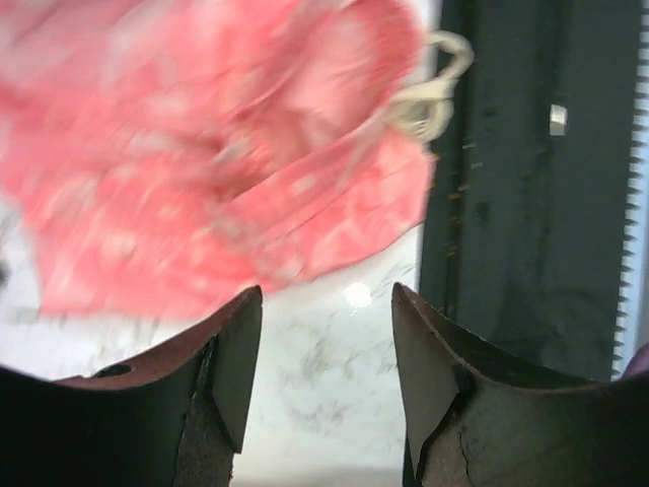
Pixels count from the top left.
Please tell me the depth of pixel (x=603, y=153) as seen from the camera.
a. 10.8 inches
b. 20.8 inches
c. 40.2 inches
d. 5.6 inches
a

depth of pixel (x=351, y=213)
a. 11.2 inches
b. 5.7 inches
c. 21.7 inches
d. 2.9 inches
a

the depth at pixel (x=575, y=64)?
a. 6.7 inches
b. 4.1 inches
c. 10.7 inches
c

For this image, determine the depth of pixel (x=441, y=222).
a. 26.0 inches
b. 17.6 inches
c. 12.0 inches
c

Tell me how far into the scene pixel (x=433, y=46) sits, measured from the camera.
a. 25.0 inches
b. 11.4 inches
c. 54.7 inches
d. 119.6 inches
b

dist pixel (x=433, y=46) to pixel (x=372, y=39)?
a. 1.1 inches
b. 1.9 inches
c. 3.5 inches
b

